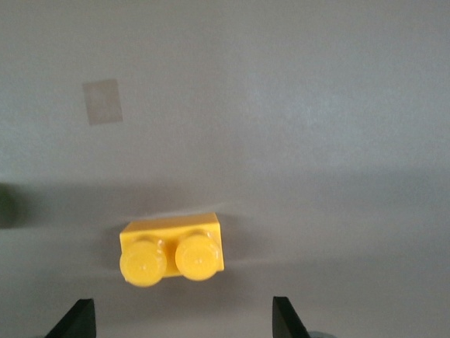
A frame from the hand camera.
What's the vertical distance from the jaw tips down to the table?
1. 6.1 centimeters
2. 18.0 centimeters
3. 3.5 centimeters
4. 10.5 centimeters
1
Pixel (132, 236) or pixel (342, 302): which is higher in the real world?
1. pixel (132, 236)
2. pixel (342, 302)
1
